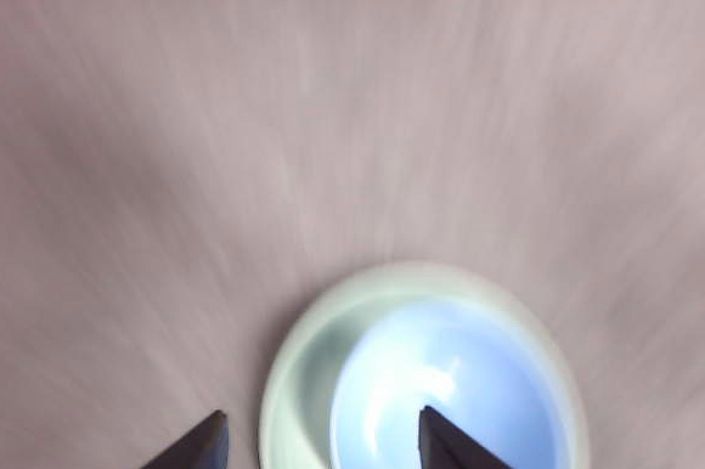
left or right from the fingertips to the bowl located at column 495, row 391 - Right
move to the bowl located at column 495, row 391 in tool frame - Right 4.3 inches, down 4.5 inches, forward 8.2 inches
